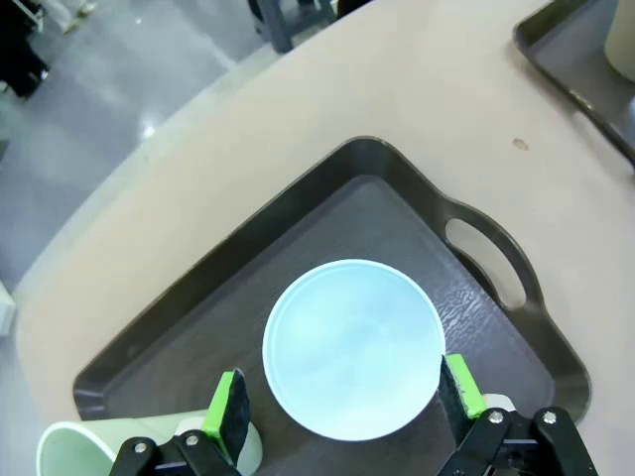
**Which has the larger depth value, the spot at pixel (387, 22) or the spot at pixel (348, 258)?**
spot at pixel (387, 22)

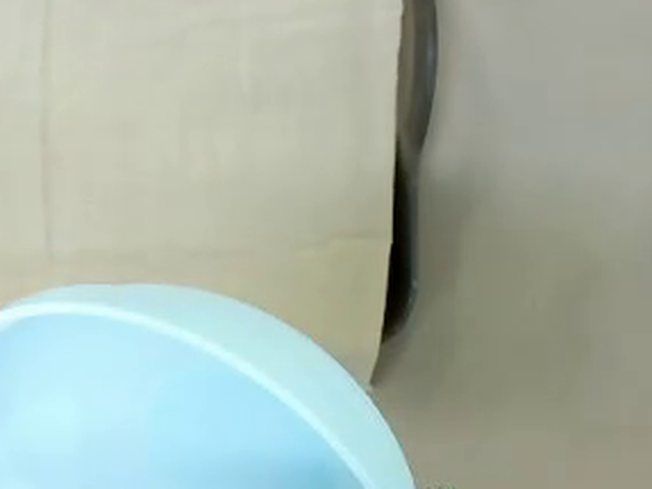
**Which has the larger depth value, the light blue bowl near (132, 481) or the spot at pixel (498, 249)?**
spot at pixel (498, 249)

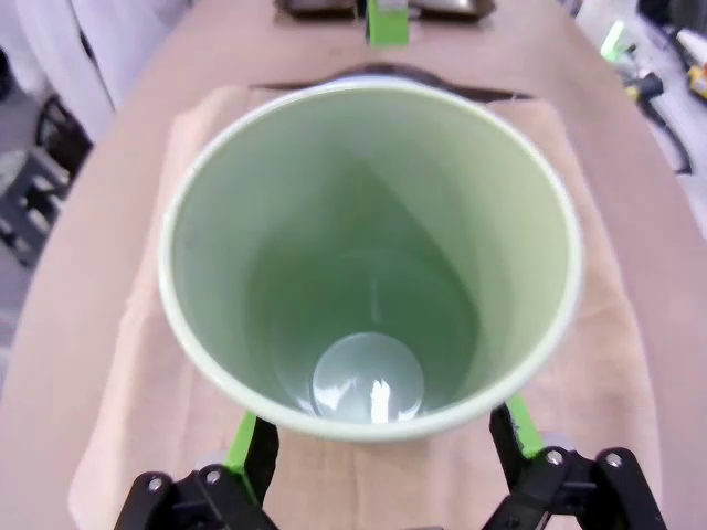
**Which has the larger depth value, the spot at pixel (509, 49) or the spot at pixel (48, 117)?**
spot at pixel (48, 117)

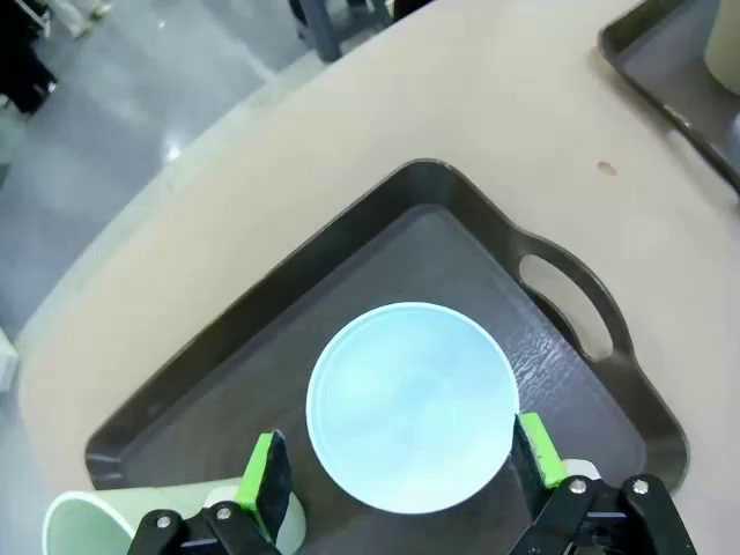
**Which has the larger depth value, the green cup near (81, 526) or the spot at pixel (224, 415)?**
spot at pixel (224, 415)

